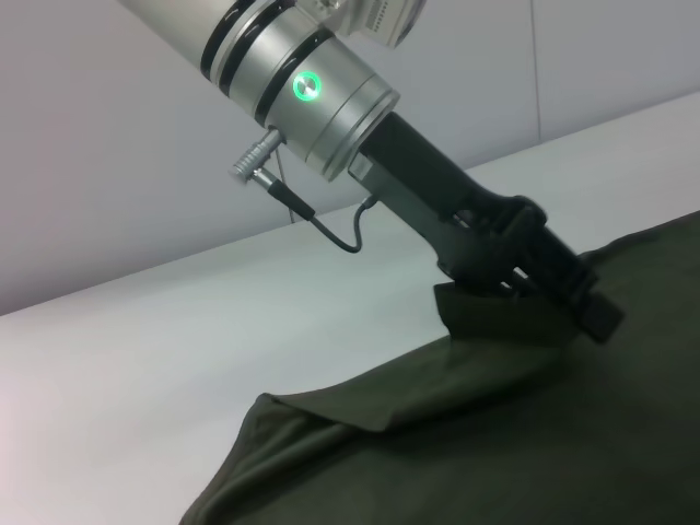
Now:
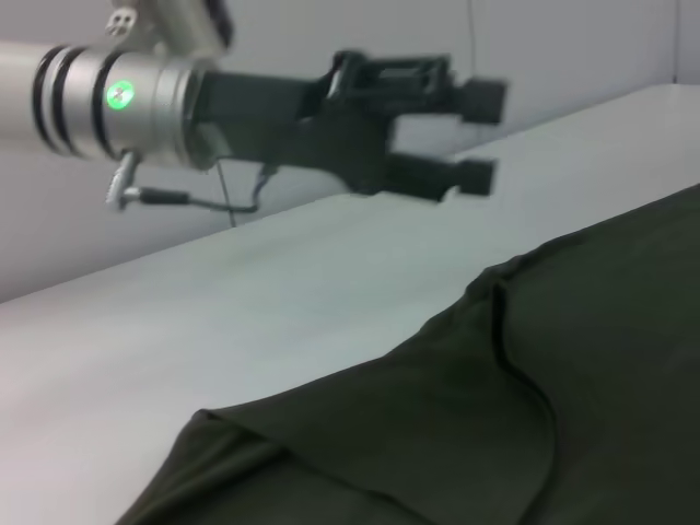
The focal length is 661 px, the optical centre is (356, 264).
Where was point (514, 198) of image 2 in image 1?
[578, 196]
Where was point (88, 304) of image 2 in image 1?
[151, 293]
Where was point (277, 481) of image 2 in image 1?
[347, 467]
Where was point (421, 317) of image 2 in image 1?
hidden
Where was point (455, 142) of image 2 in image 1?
[513, 141]
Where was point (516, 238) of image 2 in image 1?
[582, 236]
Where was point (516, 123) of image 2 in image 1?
[576, 122]
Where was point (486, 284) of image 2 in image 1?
hidden
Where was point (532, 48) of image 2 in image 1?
[594, 46]
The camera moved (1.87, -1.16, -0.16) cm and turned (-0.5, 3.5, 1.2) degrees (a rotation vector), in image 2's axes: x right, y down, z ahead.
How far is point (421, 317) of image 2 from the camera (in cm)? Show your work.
In image 1: hidden, so can't triangulate
Depth ≈ 52.4 cm
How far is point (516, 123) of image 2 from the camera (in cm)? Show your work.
In image 1: (576, 122)
Lens distortion: small
Without the rotation = (576, 122) rotated by (0.5, -3.5, -1.2) degrees = (529, 114)
Shift in x = 529 - 516 = 13 px
Pixels from centre = 529 - 356 = 173 px
Depth = (focal length × move right - pixels from centre × move ahead) / shift = (661 × 1.87 - 173 × (-0.16)) / 13 = (1236.07 - (-27.68)) / 13 = 1263.75 / 13 = 97.2 cm
